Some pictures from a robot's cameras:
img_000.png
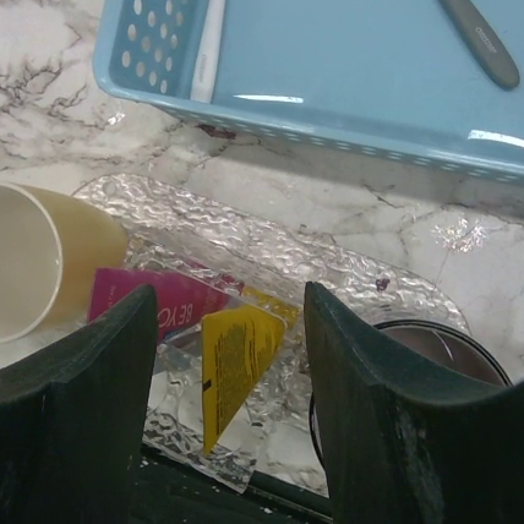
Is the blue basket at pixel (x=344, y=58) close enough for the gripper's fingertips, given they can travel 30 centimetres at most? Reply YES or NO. YES.
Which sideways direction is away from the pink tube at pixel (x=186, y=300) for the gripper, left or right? Right.
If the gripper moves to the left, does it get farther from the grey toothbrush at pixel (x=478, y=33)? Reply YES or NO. YES.
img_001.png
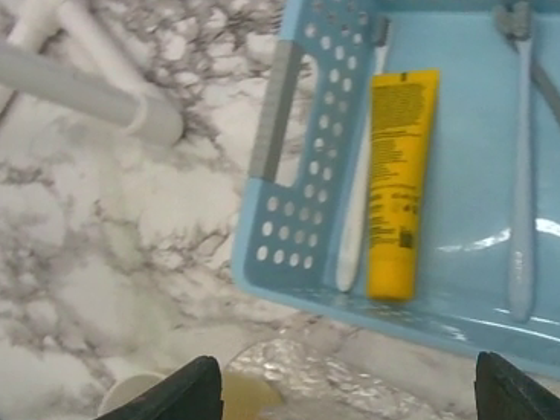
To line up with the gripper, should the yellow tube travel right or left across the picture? Left.
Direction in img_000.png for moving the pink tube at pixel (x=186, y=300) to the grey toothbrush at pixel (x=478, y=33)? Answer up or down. Up.
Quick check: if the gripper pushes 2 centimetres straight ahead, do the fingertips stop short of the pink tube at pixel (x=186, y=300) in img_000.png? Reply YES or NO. YES.
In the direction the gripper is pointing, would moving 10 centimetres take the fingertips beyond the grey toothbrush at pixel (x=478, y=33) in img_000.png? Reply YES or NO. NO.
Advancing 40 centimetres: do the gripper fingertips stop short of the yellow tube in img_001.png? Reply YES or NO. NO.
